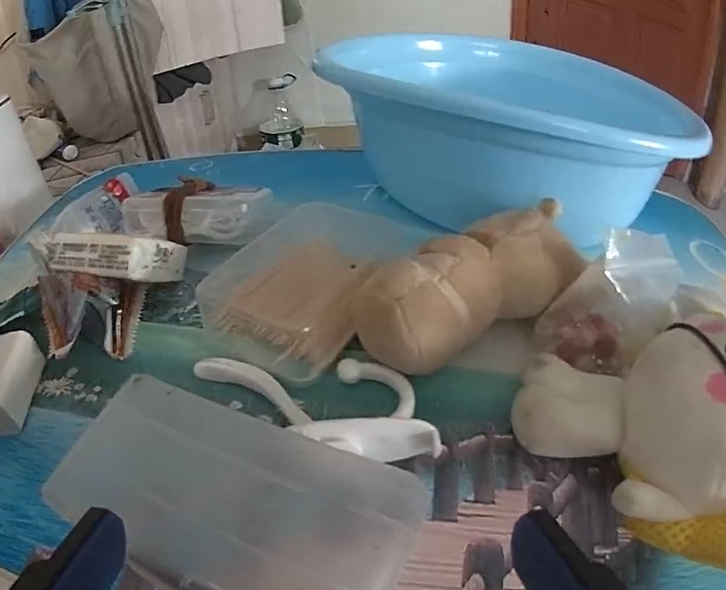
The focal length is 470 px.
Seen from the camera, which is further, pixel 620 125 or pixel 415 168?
pixel 620 125

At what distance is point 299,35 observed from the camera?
142.3 cm

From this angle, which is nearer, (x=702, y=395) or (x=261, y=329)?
(x=702, y=395)

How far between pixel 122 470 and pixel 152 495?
0.050 feet

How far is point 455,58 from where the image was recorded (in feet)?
1.16

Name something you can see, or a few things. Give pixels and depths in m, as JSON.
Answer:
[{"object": "white spoon", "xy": [363, 433], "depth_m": 0.149}, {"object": "translucent lidded box", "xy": [249, 509], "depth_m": 0.113}, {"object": "light blue basin", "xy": [507, 121], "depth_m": 0.173}, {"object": "yellow star", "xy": [713, 410], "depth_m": 0.111}, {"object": "beige plush", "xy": [462, 296], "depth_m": 0.171}]

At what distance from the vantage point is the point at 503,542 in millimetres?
133

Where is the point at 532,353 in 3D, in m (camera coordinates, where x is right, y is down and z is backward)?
(0.076, 0.024, -0.199)

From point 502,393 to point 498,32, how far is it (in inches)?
63.69

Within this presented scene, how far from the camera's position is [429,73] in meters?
0.35

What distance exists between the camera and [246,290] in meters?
0.20

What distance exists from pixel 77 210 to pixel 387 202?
0.20 meters

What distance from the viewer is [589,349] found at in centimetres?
18.0

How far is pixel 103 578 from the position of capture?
0.242 feet

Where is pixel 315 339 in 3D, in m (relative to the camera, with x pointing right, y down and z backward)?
(-0.019, 0.018, -0.183)

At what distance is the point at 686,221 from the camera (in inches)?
12.36

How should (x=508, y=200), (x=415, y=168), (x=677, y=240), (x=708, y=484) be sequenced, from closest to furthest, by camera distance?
1. (x=708, y=484)
2. (x=508, y=200)
3. (x=415, y=168)
4. (x=677, y=240)

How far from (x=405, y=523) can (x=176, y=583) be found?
0.207 feet
